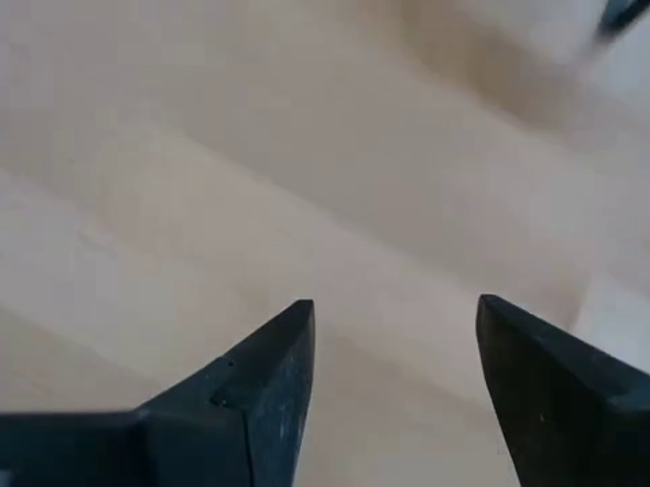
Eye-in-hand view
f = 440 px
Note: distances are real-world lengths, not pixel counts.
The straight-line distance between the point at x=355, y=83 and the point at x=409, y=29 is 4.9 cm.
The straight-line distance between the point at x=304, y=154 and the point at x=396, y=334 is 9.8 cm.
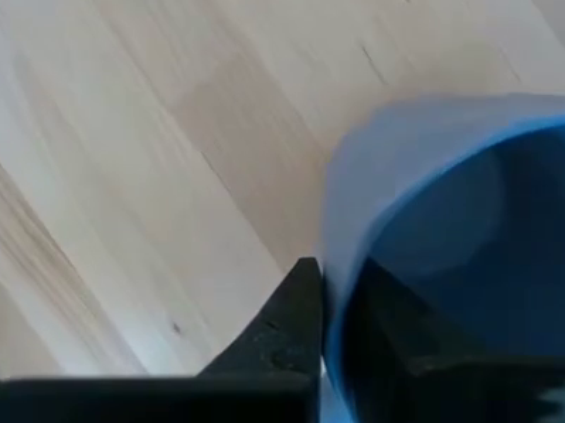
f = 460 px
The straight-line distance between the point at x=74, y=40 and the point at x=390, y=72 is 14.3 cm.
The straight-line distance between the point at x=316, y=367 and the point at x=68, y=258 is 20.8 cm.
